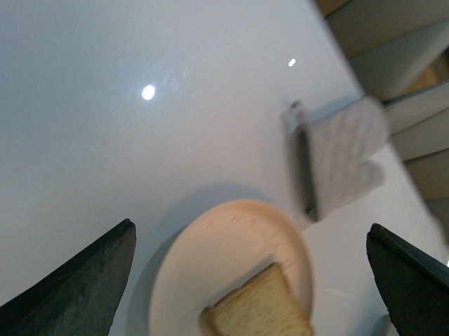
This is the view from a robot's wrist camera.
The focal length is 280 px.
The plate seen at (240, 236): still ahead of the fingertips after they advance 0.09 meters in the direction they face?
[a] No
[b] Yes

b

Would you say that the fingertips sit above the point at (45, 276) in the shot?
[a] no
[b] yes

b

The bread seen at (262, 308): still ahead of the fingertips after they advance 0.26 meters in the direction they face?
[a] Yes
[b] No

b

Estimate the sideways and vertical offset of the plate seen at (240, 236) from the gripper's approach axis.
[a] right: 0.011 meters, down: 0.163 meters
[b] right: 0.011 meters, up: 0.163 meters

a

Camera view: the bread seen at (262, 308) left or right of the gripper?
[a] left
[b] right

b

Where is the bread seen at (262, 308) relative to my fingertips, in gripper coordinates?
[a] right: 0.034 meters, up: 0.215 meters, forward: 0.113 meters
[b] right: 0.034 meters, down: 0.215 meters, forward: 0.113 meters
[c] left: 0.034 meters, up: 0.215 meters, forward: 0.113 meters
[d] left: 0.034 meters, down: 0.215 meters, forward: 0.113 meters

b

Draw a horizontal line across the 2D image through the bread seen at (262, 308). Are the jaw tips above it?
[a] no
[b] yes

b

